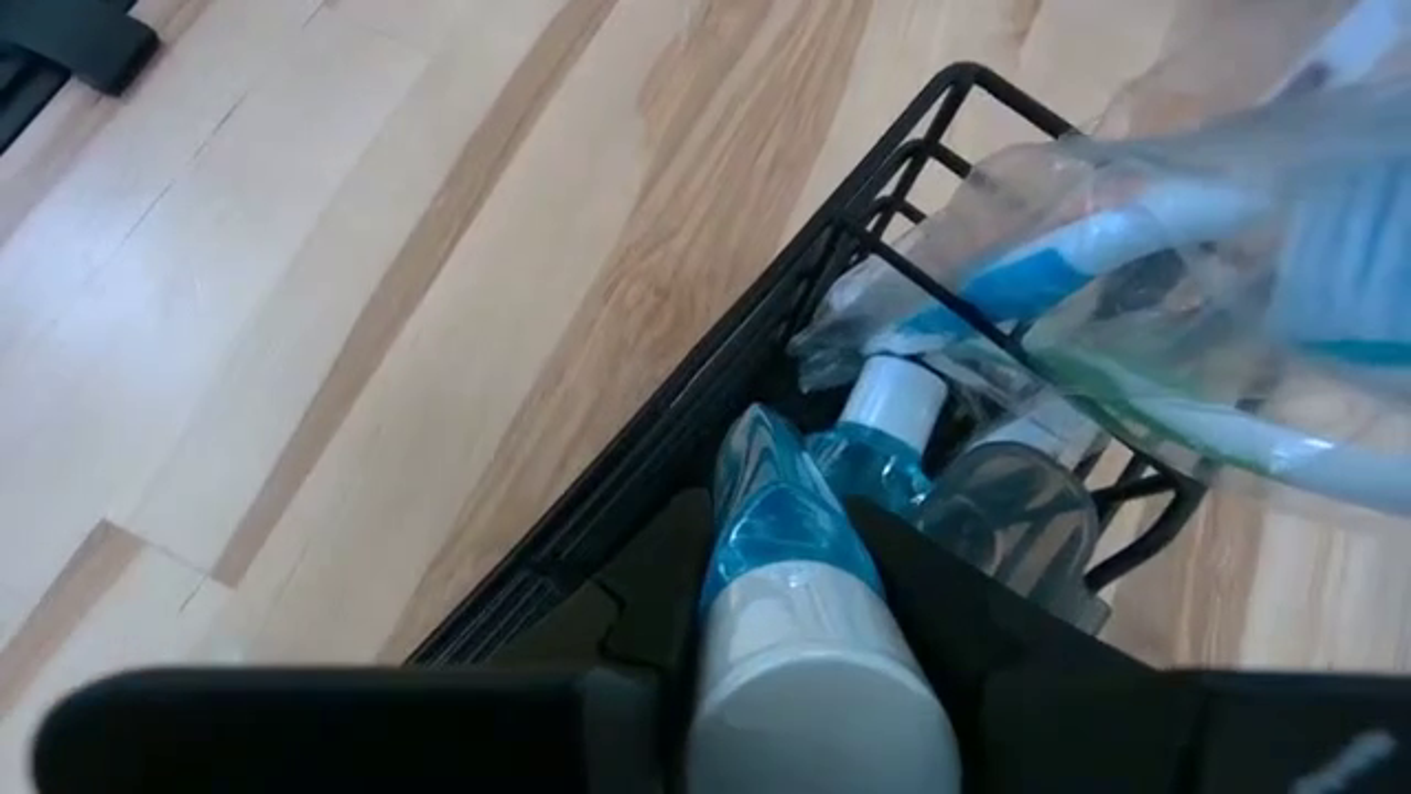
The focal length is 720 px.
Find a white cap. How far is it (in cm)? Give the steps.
Location: (821, 720)
Edge pixels: (702, 678), (924, 678)
Span in pixels = 924 - 702 = 222 px
Physical span: about 1.8 cm
Depth = focal length * physical span / span in pixels = 720 * 1.8 / 222 = 5.8 cm
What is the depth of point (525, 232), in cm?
22.4
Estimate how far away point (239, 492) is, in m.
0.201
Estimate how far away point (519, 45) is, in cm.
24.2
